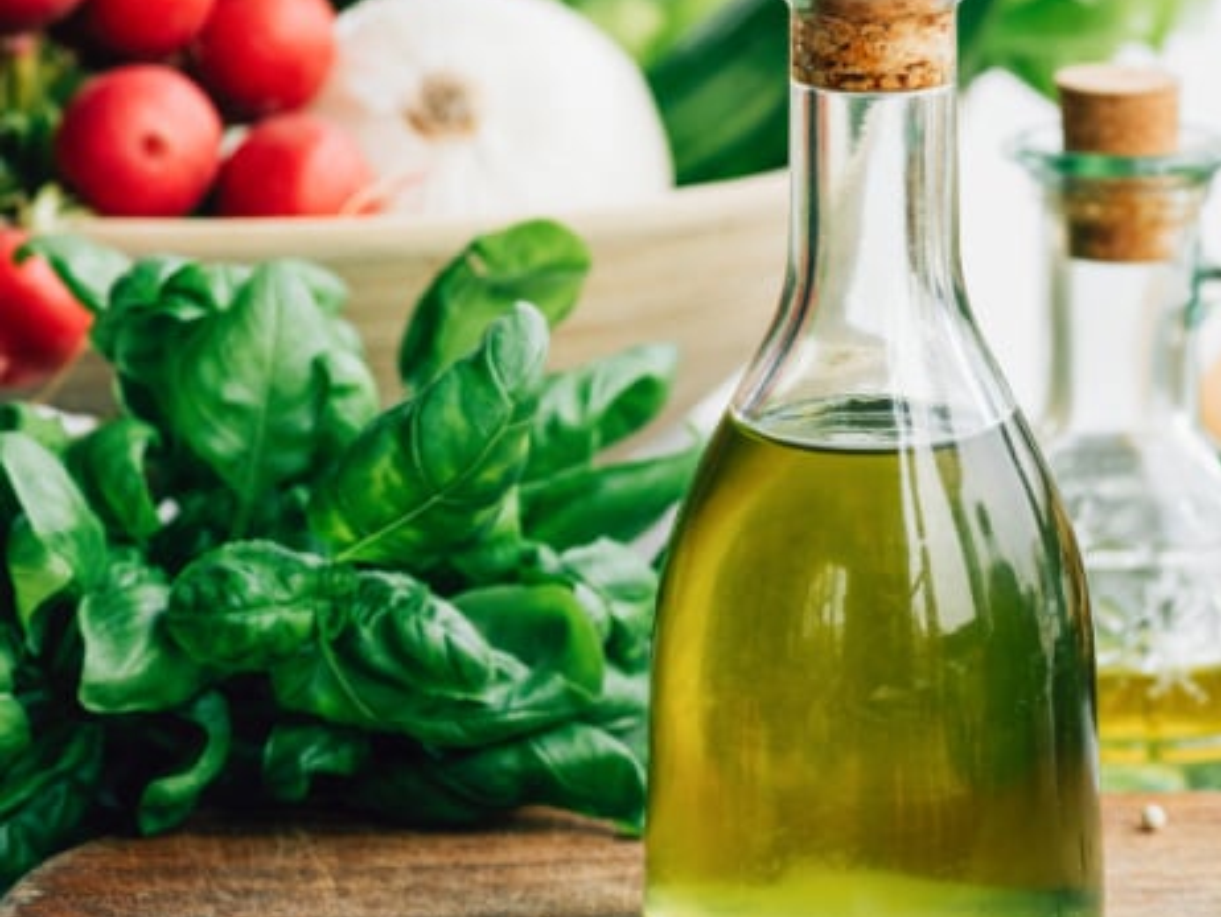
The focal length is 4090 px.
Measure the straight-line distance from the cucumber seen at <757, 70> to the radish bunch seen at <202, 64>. about 163 mm
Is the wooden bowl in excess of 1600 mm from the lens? no
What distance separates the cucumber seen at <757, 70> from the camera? about 1157 mm
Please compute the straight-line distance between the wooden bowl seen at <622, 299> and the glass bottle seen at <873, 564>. about 275 mm
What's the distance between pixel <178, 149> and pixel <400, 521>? about 239 mm
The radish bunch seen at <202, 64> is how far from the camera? about 1079 mm
